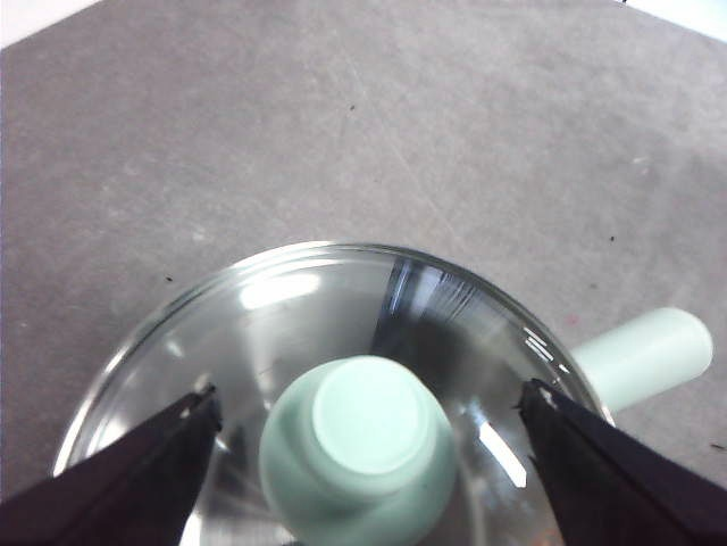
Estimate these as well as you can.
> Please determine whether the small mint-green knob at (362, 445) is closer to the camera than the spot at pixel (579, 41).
yep
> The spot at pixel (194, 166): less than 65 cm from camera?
yep
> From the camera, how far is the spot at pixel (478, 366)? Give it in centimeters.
Approximately 17.5 cm.
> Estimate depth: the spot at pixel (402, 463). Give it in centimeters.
It's roughly 11.2 cm from the lens.
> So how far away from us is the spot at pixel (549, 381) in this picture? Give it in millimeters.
169 mm from the camera.
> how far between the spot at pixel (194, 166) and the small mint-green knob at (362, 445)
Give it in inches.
roughly 13.5 in
